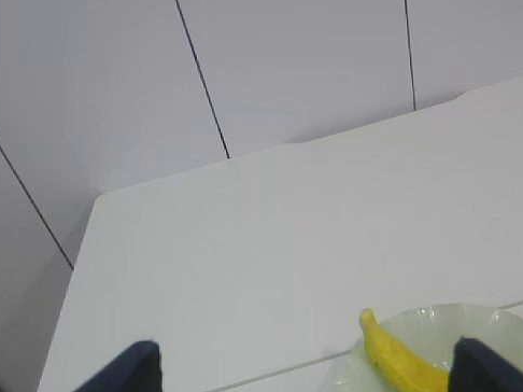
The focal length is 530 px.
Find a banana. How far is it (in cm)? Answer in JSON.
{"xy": [421, 383], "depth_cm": 50.9}
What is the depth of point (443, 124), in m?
1.014
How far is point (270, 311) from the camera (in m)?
0.694
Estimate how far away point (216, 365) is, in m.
0.636
